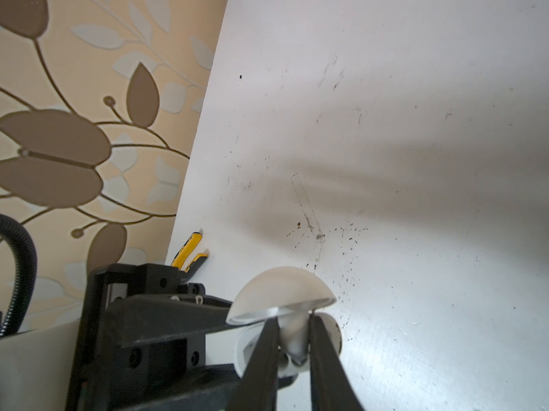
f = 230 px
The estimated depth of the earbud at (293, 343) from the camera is 9.2 centimeters.
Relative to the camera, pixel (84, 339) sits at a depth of 12.8 centimeters.
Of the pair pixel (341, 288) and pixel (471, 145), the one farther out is pixel (341, 288).
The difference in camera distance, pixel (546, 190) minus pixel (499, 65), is -2.4 centimeters.
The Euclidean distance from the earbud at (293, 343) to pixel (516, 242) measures 17.3 centimeters.
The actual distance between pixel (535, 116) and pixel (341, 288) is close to 20.0 centimeters.
